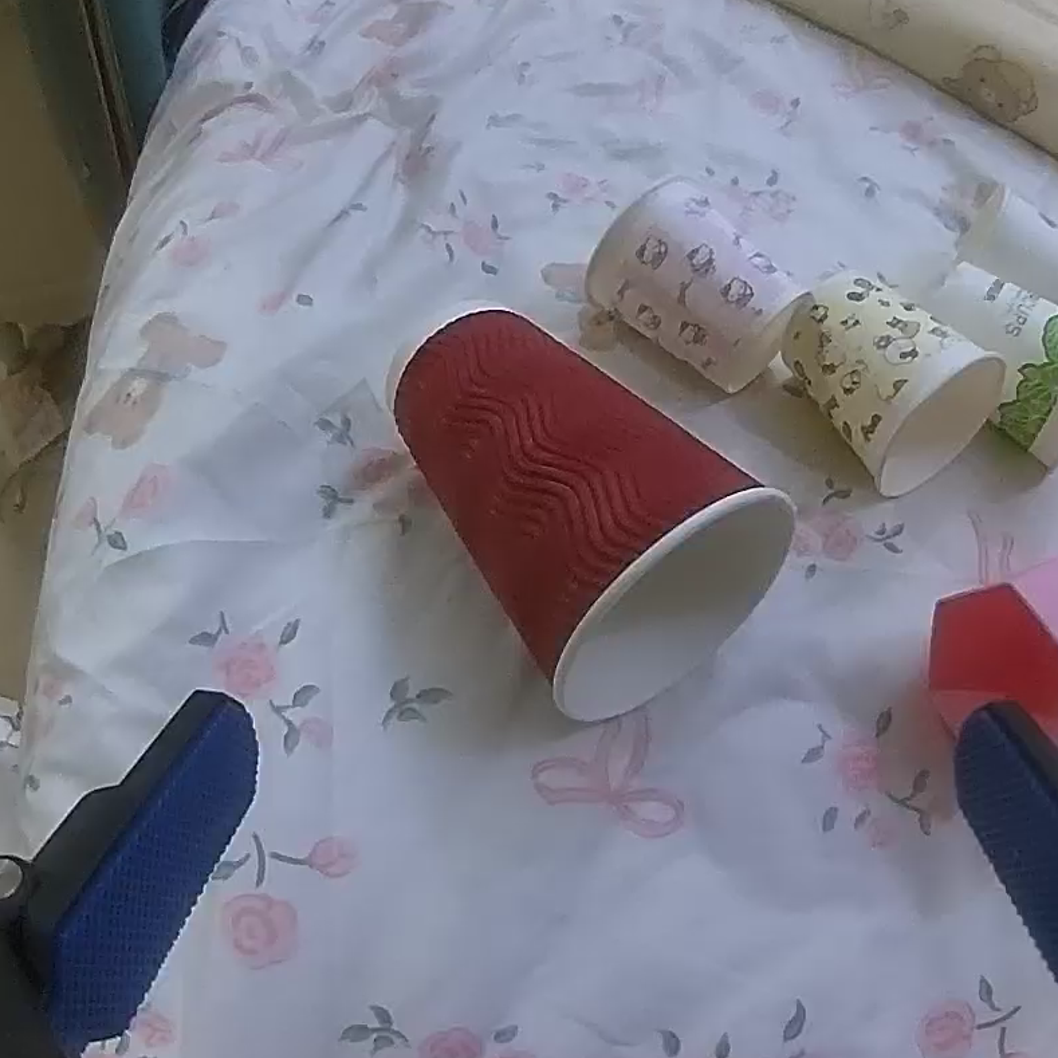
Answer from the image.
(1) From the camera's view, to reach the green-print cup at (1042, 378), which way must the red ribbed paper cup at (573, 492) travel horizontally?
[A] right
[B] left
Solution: A
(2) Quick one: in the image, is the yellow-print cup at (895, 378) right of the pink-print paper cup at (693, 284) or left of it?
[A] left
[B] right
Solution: B
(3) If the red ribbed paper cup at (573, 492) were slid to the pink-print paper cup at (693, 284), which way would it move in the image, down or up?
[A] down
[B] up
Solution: B
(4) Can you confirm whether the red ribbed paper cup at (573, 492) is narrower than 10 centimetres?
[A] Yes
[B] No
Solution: A
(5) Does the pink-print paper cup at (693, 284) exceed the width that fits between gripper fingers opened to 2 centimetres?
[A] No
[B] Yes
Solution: B
